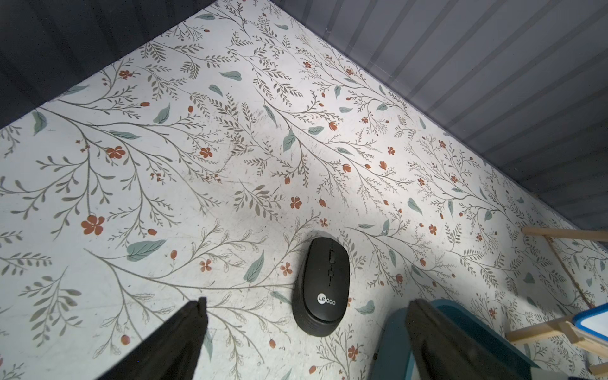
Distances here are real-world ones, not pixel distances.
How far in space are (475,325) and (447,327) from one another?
0.234 metres

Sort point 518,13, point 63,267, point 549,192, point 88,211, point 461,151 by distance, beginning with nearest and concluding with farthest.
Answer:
point 63,267
point 88,211
point 518,13
point 461,151
point 549,192

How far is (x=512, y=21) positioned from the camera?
1.107 feet

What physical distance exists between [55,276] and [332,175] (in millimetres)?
307

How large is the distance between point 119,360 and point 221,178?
0.585ft

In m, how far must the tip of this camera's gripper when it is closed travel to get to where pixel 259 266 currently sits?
0.158

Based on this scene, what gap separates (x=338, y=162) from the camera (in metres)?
0.336

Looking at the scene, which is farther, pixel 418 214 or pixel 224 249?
pixel 418 214

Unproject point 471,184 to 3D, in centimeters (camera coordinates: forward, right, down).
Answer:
(43.0, 33.9, -0.9)

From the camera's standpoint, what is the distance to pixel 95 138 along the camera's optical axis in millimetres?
233

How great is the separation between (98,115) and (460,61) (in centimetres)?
57.5

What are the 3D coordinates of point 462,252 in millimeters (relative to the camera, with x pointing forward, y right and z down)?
(354, 264, 98)

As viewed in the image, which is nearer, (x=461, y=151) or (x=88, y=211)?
(x=88, y=211)

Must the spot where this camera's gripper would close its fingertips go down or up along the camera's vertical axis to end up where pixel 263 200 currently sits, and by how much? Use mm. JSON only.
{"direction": "up", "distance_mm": 37}

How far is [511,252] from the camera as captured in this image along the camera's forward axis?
39.4 cm

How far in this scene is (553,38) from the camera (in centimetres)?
33.2

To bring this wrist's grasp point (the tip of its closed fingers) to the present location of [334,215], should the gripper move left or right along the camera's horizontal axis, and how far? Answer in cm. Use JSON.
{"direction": "right", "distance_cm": 4.2}

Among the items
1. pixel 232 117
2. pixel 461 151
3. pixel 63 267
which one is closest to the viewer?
pixel 63 267

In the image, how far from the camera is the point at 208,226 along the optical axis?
239 mm

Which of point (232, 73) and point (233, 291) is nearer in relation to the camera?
point (233, 291)

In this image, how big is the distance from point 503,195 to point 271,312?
0.528 m

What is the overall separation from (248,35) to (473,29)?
385 millimetres

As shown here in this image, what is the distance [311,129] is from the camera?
34.2 cm

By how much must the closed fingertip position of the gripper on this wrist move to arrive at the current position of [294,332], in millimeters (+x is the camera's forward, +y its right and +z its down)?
(134, -11, 94)

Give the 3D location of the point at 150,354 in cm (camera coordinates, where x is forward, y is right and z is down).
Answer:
(6.4, -4.6, 4.7)

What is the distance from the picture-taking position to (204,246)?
230mm

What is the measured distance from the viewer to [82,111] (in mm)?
239
